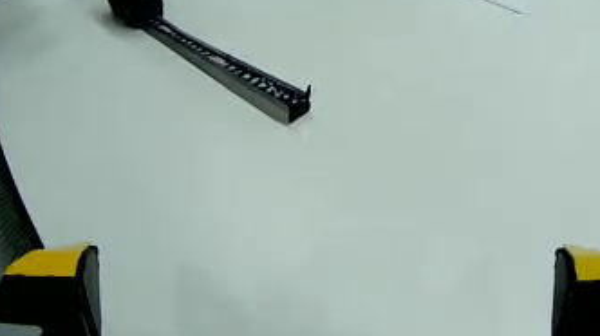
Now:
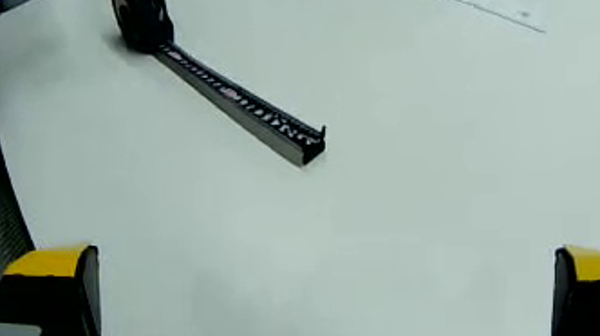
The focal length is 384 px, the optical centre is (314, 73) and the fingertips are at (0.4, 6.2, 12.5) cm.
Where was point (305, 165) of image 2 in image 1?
[291, 123]
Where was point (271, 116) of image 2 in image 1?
[259, 79]
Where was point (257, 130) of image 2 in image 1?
[244, 93]
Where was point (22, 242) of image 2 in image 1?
[17, 216]
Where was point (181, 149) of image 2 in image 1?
[171, 112]
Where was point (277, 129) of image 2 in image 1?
[264, 90]
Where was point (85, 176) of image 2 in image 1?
[78, 142]
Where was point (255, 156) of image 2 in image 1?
[243, 119]
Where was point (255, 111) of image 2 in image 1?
[243, 75]
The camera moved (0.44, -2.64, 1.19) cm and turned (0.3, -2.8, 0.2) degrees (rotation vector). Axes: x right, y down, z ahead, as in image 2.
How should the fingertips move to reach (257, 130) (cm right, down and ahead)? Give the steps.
Match in image 1: (244, 93)
Lens distortion: small
Corrected for the turn = (244, 93) rotated by (-0.3, 2.8, -0.2) degrees = (263, 95)
Shift in y = 95 - 130 = -35 px
Pixels from centre = 95 - 73 = 22 px
Depth = (focal length × move down - pixels from centre × move ahead) / shift = (384 × (-2.64) - 22 × 1.19) / (-35) = (-1013.76 - 26.18) / (-35) = -1039.94 / (-35) = 29.7 cm
Right of the camera = (x - centre x) × depth / focal length = (257 - 314) × 29.7 / 384 = -4.4 cm
Down from the camera = (y - centre y) × depth / focal length = (130 - 73) × 29.7 / 384 = 4.4 cm
Offset = (right, down, depth) - fingertips = (-4.4, 4.4, 29.7) - (0.4, 6.2, 12.5) = (-4.8, -1.8, 17.2) cm
Between the fingers? no
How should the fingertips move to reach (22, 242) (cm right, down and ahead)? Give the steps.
Match in image 1: (17, 216)
Lens distortion: too large to triangulate
Depth ≈ 21.2 cm
Right of the camera ≈ -22.7 cm
Down from the camera ≈ 13.2 cm
Offset = (right, down, depth) - fingertips = (-22.7, 13.2, 21.2) - (0.4, 6.2, 12.5) = (-23.1, 7.0, 8.7) cm
Between the fingers? no
